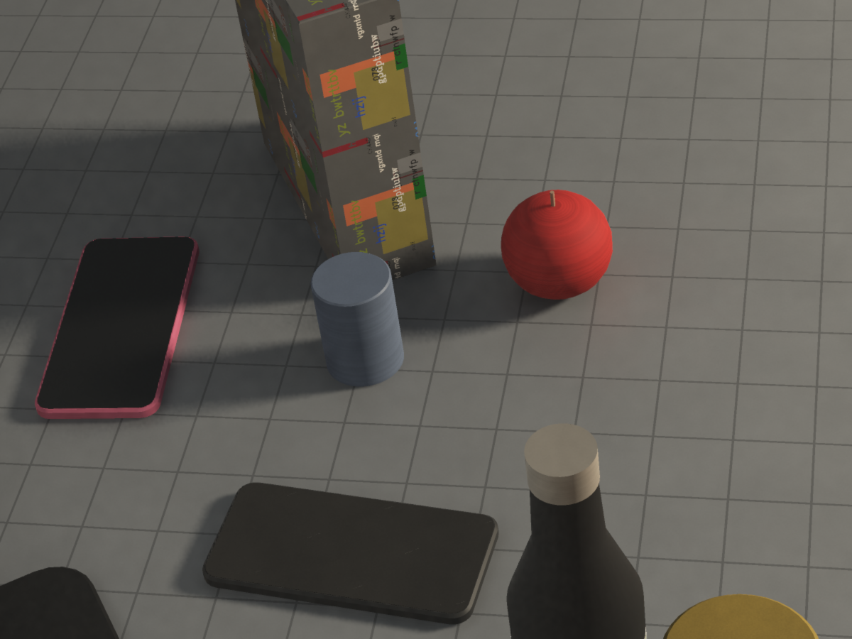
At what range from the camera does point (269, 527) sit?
3.774 ft

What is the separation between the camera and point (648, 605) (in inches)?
43.03

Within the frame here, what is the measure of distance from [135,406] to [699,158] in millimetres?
396

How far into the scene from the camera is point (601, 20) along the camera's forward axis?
4.840ft

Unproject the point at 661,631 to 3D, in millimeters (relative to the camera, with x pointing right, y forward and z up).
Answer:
(120, 1080, -159)

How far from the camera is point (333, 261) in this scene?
1.218 meters

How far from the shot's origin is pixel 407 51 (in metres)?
1.473

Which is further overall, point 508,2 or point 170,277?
point 508,2

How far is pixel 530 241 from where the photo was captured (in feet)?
4.044

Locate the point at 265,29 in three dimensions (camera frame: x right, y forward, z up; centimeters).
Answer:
(-9.5, 126.2, 17.3)

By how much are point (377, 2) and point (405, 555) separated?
0.304 metres

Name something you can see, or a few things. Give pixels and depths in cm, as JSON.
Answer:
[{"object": "cylinder", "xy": [358, 319], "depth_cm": 119.7}]

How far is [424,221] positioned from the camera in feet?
4.194

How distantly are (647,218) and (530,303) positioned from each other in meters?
0.103

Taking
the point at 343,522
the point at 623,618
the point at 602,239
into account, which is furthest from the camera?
the point at 602,239

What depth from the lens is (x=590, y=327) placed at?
1.249 m

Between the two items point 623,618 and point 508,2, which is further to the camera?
point 508,2

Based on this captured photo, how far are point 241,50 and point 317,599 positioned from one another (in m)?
0.516
